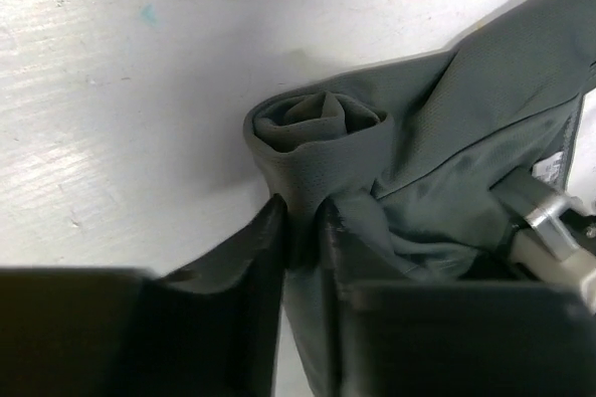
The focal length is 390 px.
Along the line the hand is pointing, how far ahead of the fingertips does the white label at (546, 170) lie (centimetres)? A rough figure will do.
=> 7
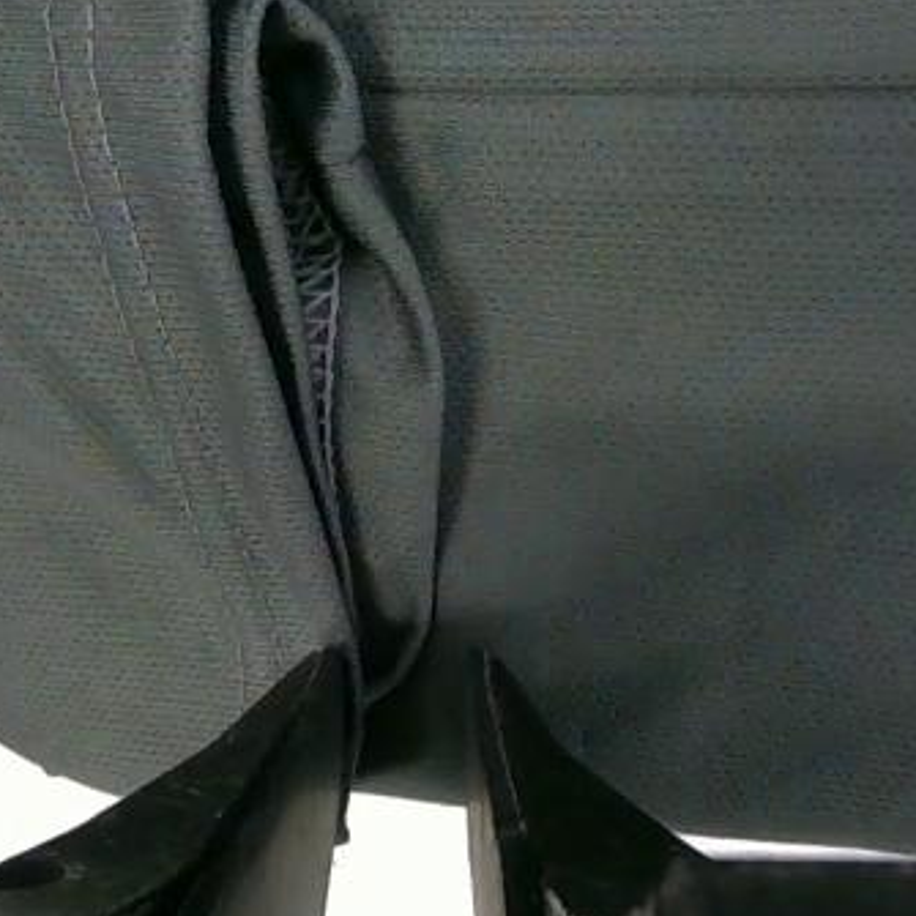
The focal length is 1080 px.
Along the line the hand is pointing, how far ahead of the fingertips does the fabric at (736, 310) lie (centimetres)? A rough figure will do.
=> 2
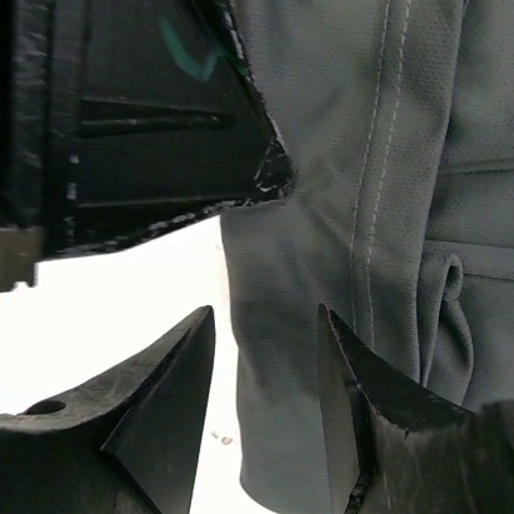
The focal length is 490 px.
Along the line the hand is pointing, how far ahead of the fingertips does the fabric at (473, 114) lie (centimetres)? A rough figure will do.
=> 5
